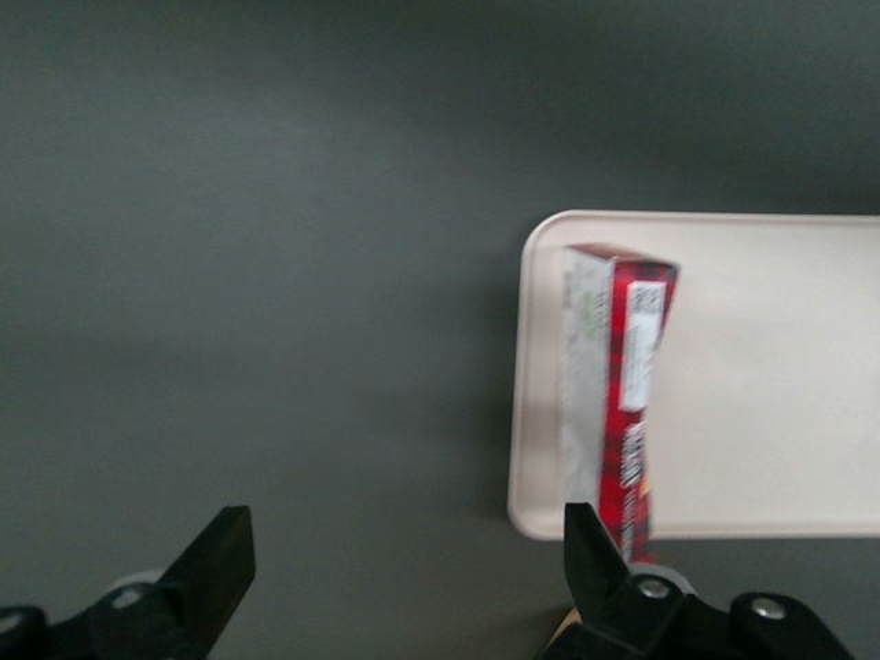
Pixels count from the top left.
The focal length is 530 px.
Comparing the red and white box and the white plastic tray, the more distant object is the white plastic tray.
